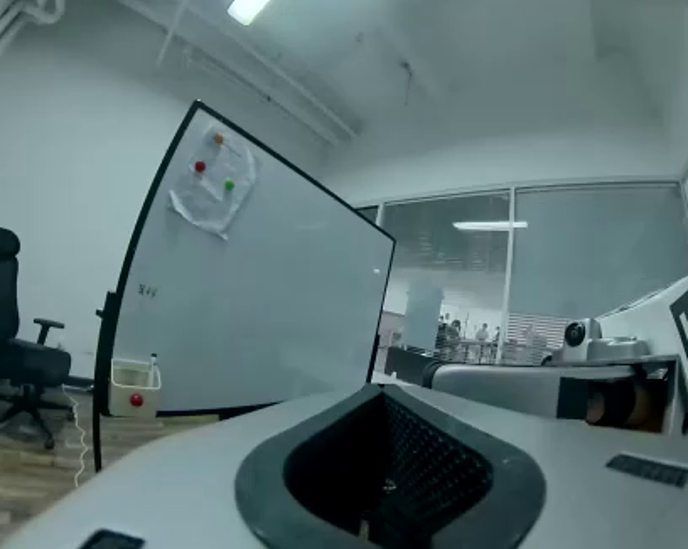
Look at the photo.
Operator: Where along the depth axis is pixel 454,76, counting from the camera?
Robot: Looks like 2.0 m.
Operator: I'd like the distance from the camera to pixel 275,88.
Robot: The camera is 2.5 m from pixel 275,88.
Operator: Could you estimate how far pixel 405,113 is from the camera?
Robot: Its depth is about 2.6 m.
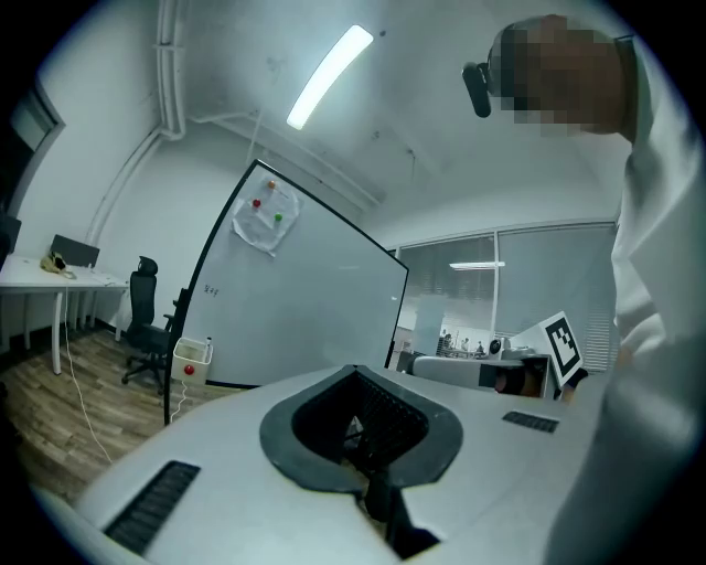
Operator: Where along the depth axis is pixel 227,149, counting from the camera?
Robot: Looks like 1.8 m.
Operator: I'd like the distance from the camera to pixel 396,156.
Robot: The camera is 2.2 m from pixel 396,156.
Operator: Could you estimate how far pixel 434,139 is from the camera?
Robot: Its depth is about 1.7 m.
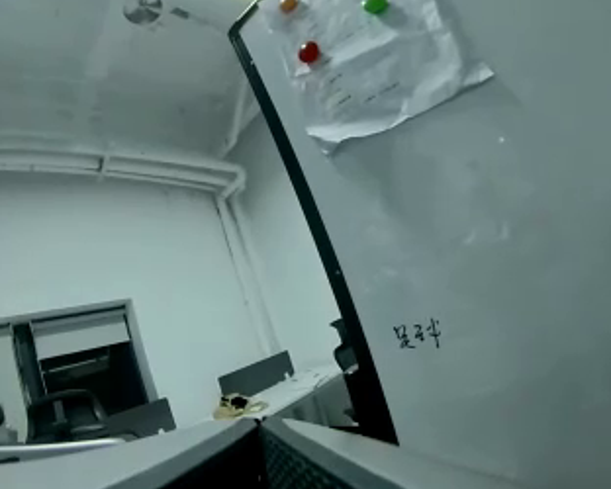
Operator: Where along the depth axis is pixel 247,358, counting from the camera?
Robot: Looks like 2.6 m.
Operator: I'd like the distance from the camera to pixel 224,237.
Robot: The camera is 3.0 m from pixel 224,237.
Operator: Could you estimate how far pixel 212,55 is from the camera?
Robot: Its depth is about 2.4 m.
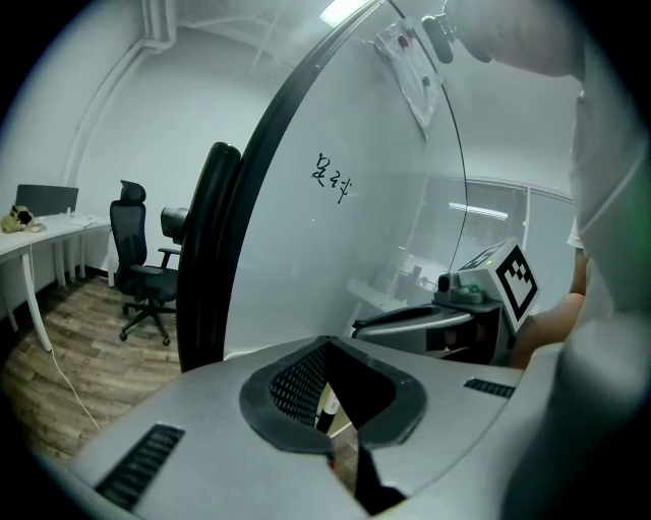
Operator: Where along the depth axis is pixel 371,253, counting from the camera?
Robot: Looks like 0.2 m.
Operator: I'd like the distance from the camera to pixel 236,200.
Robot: The camera is 0.1 m from pixel 236,200.
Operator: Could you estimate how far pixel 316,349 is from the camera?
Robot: Its depth is about 0.1 m.
